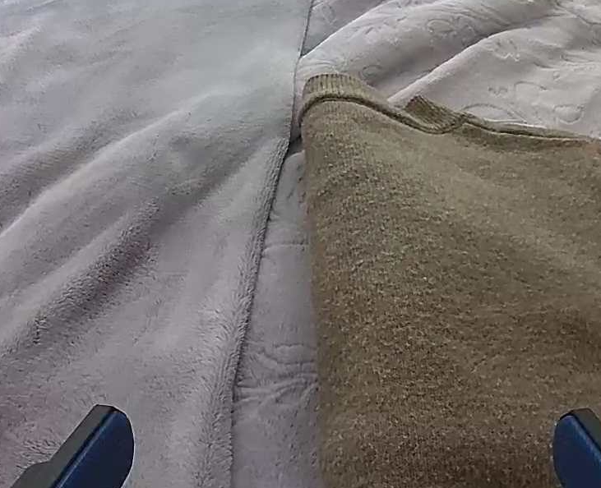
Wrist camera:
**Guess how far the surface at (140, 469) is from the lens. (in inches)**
The surface at (140, 469) is at a depth of 7.1 in.

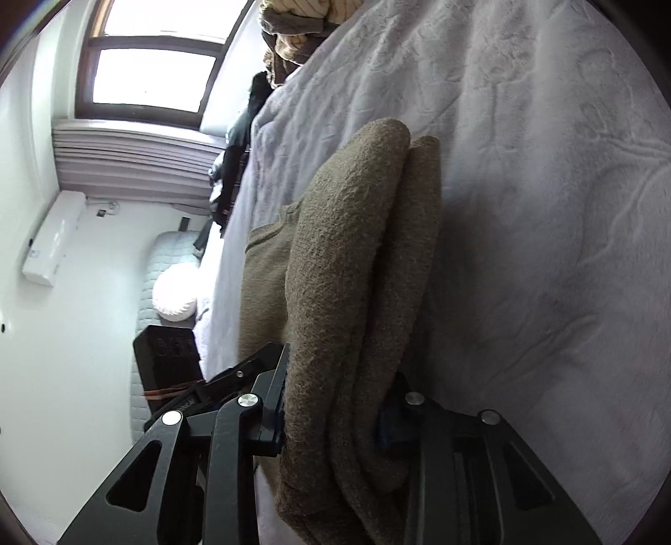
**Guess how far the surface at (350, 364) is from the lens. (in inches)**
The surface at (350, 364) is at a depth of 3.0 in.

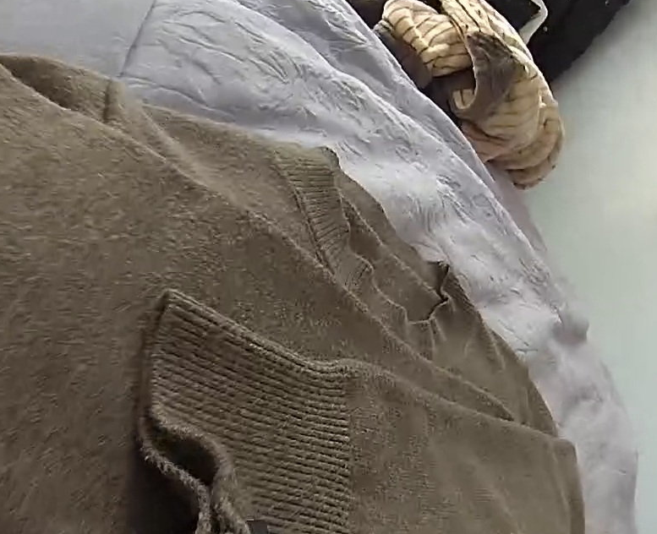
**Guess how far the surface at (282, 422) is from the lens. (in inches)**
The surface at (282, 422) is at a depth of 5.6 in.

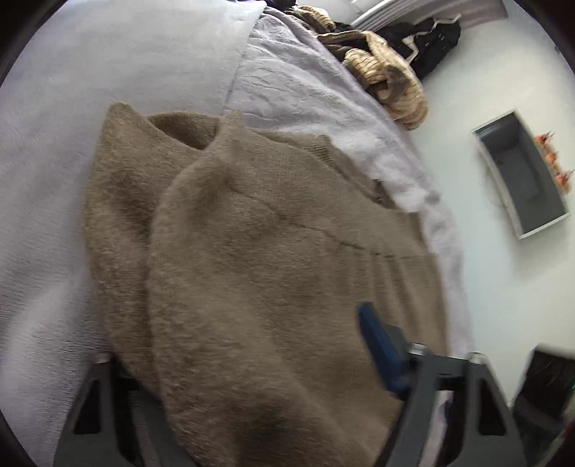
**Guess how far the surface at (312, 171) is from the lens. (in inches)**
The surface at (312, 171) is at a depth of 6.8 in.

